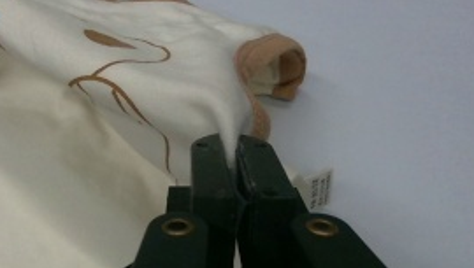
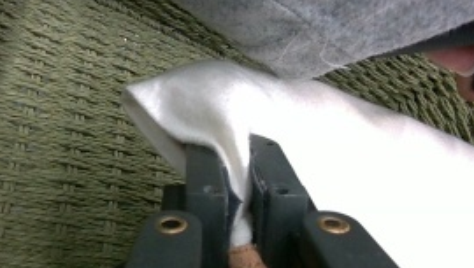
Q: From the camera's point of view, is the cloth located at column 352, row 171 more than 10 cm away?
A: yes
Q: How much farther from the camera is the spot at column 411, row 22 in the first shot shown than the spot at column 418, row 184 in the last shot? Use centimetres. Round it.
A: 7 cm
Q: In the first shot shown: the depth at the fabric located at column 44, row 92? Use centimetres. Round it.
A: about 21 cm
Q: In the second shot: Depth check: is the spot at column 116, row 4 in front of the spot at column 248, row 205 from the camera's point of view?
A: no
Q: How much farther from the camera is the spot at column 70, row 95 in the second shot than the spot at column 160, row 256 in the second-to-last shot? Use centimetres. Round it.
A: 15 cm
